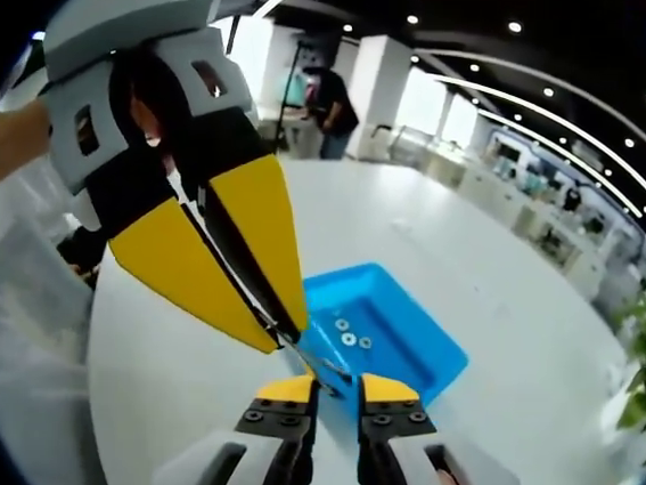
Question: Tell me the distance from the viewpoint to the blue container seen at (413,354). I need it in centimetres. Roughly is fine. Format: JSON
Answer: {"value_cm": 25}

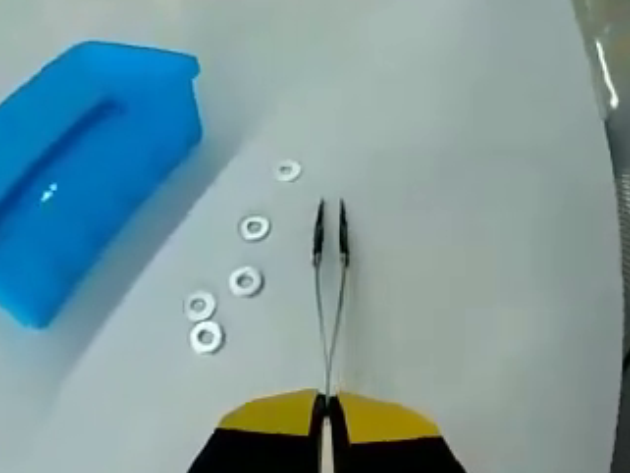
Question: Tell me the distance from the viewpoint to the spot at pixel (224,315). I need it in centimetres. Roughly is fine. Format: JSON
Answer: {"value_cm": 19}

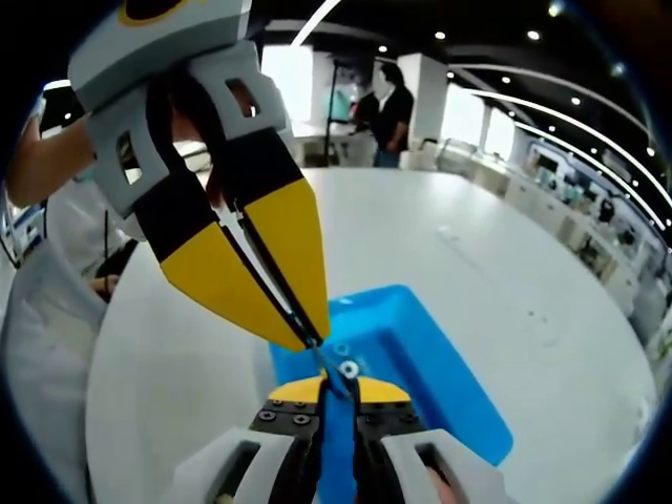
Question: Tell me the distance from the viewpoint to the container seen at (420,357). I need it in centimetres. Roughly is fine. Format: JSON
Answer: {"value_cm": 18}

